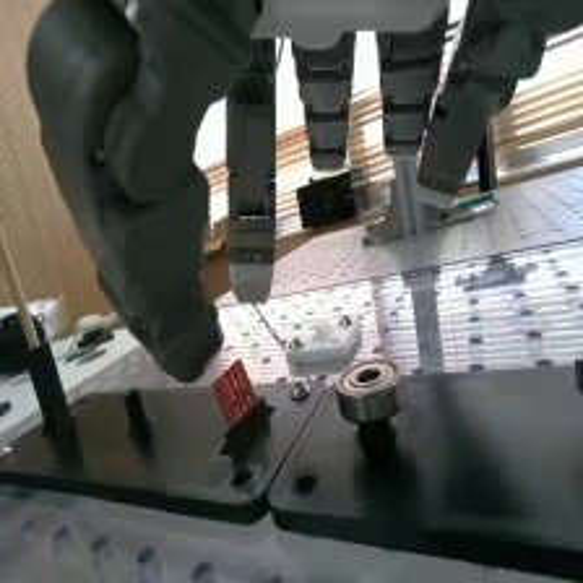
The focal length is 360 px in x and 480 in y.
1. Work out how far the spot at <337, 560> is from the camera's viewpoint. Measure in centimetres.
9
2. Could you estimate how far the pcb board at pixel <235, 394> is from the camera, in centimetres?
15
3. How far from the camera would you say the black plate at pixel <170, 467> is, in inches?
6
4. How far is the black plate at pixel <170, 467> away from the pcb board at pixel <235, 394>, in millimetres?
34
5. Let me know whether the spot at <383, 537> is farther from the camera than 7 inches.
nope
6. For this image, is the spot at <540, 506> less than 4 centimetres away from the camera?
nope
